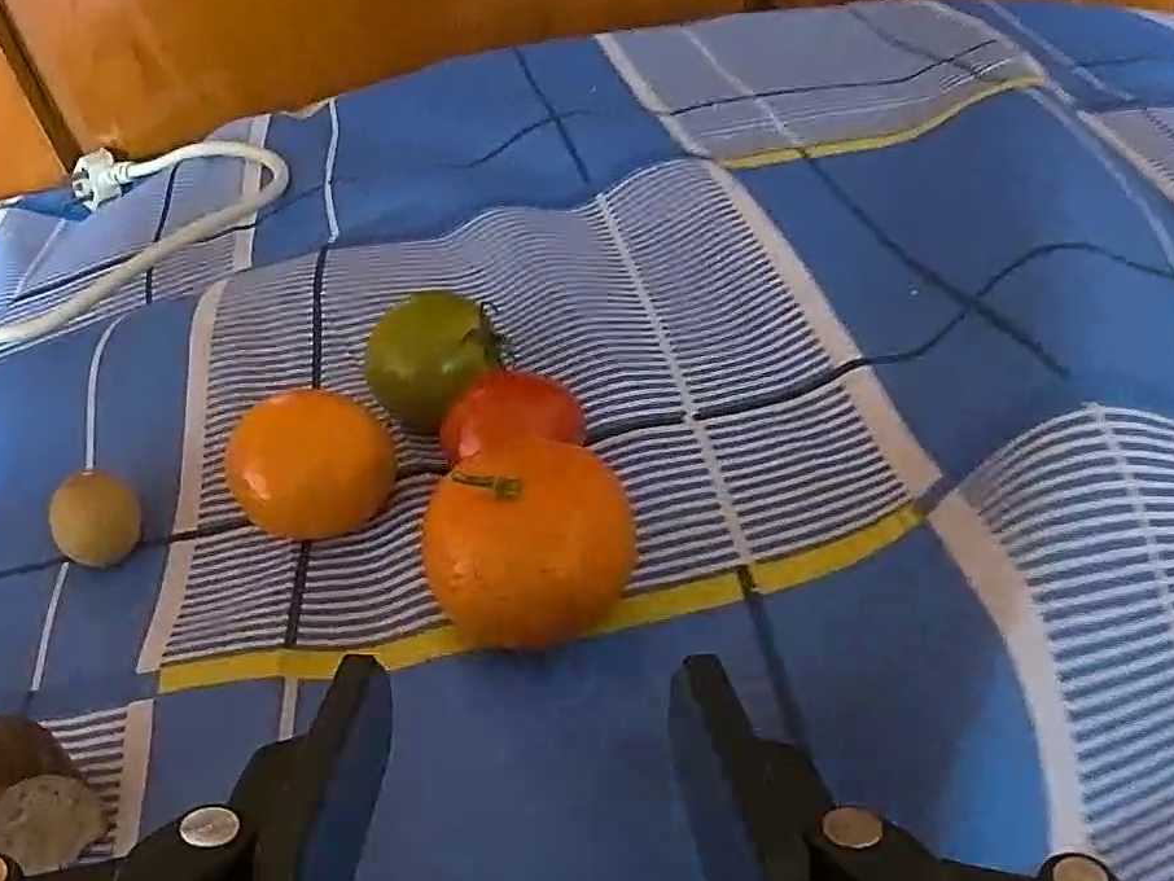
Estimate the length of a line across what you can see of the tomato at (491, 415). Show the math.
Physical size ≈ 2.9 cm
Edge pixels: (444, 423), (578, 402)
Size in pixels = √((578 - 444)² + (423 - 402)²) = 136 px
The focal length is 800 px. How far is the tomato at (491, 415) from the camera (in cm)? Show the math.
Depth = focal length × physical size / size in pixels = 800 × 2.9 / 136 = 17.1 cm
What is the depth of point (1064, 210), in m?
0.18
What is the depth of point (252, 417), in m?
0.17
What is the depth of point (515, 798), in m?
0.13
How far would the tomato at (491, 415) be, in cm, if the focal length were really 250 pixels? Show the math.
Depth = focal length × physical size / size in pixels = 250 × 2.9 / 136 = 5.3 cm
